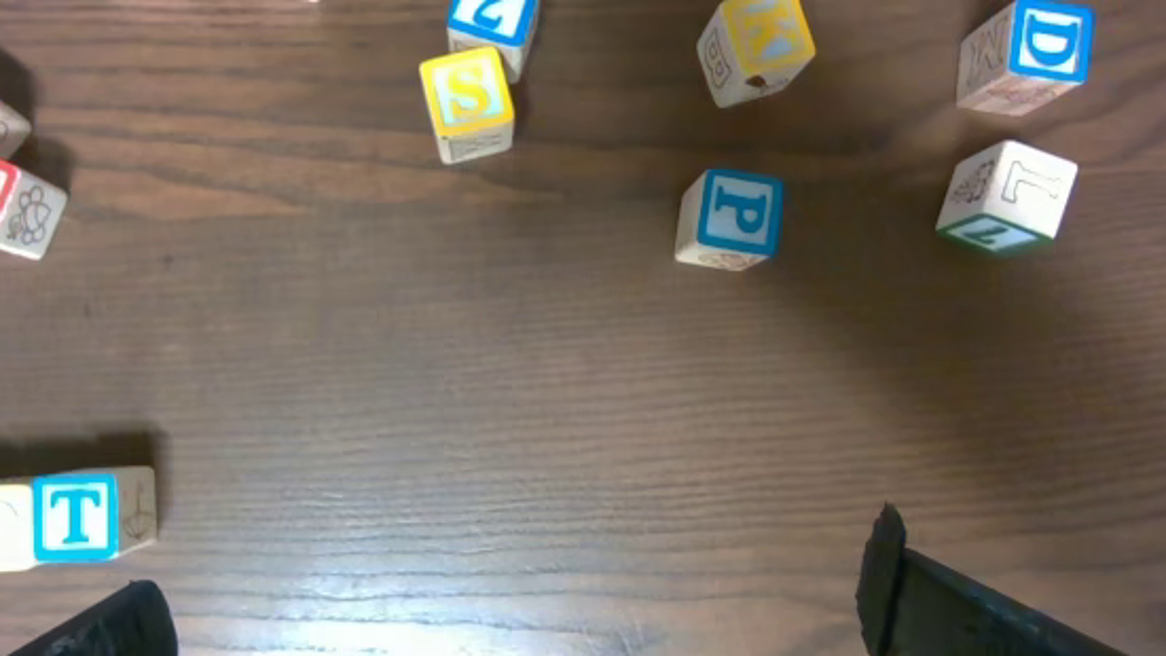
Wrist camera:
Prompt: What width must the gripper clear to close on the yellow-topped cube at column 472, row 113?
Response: about 3.0 cm

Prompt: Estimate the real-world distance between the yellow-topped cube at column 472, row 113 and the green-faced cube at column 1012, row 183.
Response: about 20.5 cm

